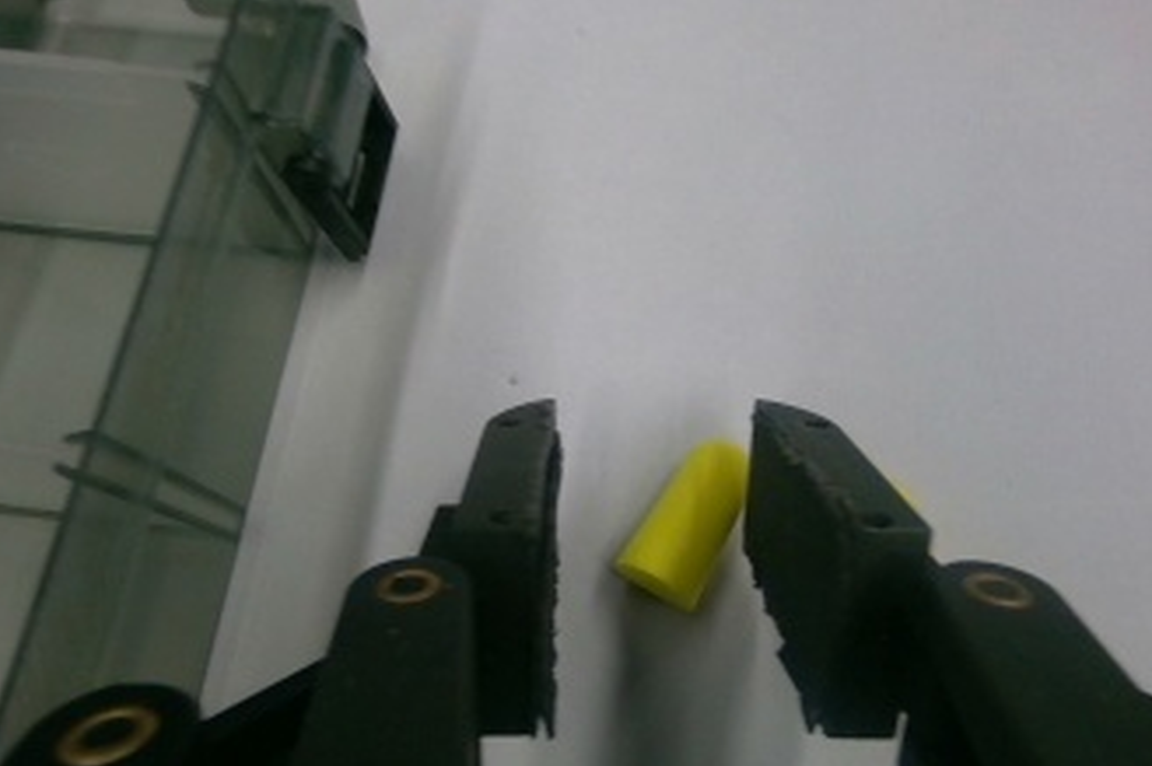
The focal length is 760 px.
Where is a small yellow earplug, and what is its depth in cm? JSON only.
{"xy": [667, 561], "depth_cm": 10.6}
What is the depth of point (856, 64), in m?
0.149
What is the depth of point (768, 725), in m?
0.111
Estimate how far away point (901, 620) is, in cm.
7.1
